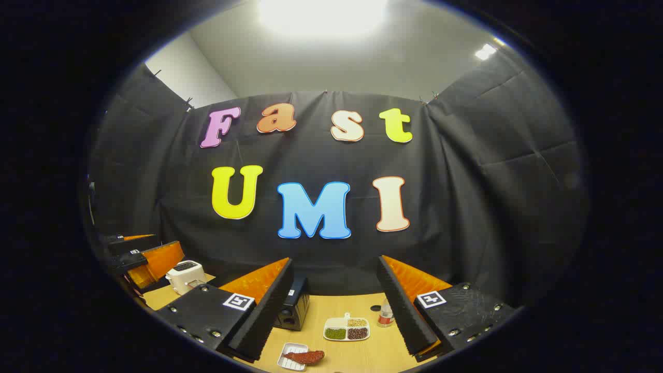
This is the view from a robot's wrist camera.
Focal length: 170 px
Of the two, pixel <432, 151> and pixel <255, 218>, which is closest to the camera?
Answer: I'd say pixel <255, 218>.
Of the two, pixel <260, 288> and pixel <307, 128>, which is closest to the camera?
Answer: I'd say pixel <260, 288>.
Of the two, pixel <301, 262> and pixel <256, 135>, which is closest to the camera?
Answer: I'd say pixel <301, 262>.
